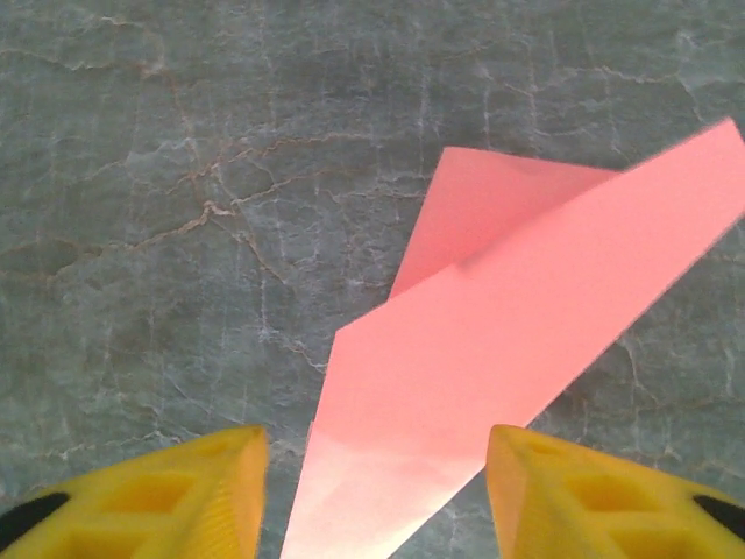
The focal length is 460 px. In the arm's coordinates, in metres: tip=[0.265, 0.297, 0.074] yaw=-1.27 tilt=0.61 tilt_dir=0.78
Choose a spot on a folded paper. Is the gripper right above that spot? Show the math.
Folded paper: pixel (501, 373)
Where the gripper would land: (423, 405)
Offset right in the picture ≈ 0.023 m
Offset up in the picture ≈ 0.010 m
Picture right, in the arm's axes = (cos(yaw), sin(yaw)) = (cos(-1.27), sin(-1.27)) = (0.296, -0.955)
Picture up, in the arm's axes = (-sin(yaw), cos(yaw)) = (0.955, 0.296)
Move = offset right × picture right + offset up × picture up = 0.023 × (0.296, -0.955) + 0.010 × (0.955, 0.296) = (0.016, -0.019) m
Target = tip + move = (0.265, 0.297) + (0.016, -0.019) = (0.281, 0.278) m
Distance to move = √(0.016² + (-0.019)²) = 0.025 m
Lined up (within 0.02 m)? 0.025 ≥ 0.02, so no
